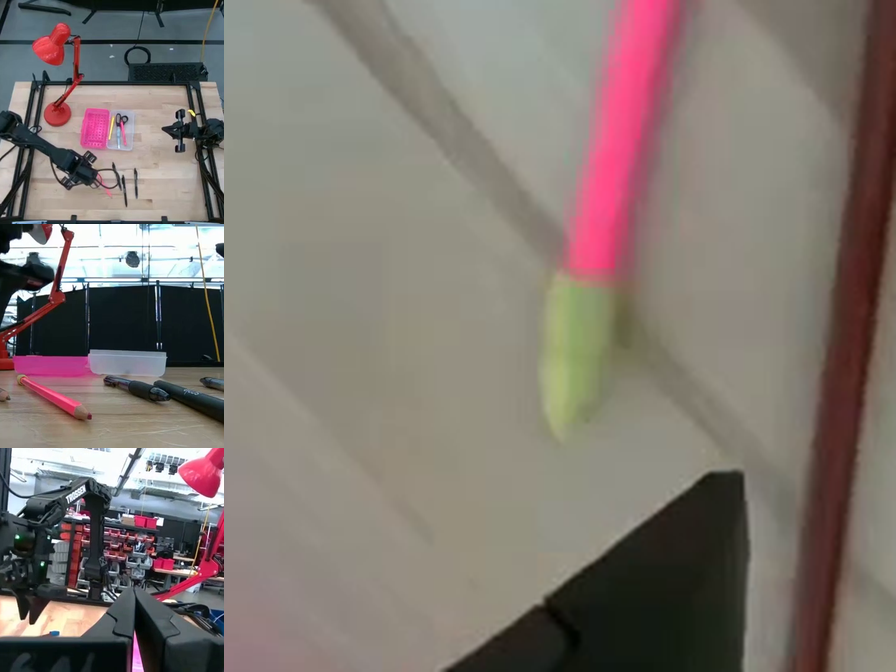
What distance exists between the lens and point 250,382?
7.33 inches

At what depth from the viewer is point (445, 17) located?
16.2 cm

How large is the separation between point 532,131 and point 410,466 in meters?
0.059

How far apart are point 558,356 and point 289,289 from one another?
1.78 inches

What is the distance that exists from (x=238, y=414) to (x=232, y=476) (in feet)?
0.036

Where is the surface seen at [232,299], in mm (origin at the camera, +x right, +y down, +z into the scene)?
(-51, -6, 183)

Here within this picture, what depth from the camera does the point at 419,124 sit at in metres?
0.167

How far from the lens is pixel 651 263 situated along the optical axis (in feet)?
0.527

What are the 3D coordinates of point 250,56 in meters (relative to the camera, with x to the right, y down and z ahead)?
(-0.045, -0.043, 0.172)

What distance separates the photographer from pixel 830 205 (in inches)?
5.93

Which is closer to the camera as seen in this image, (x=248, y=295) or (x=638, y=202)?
(x=638, y=202)

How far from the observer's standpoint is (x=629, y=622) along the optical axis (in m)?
0.073

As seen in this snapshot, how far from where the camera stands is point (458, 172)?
16.7 cm

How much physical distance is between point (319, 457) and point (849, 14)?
0.111 metres

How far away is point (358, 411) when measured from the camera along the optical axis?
0.596 feet

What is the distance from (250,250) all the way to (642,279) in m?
0.063

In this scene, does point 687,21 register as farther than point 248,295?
No

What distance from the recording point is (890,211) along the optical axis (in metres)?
0.148

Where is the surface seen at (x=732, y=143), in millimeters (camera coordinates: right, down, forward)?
(26, -28, 153)

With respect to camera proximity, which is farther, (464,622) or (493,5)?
(464,622)

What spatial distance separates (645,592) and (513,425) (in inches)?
3.86
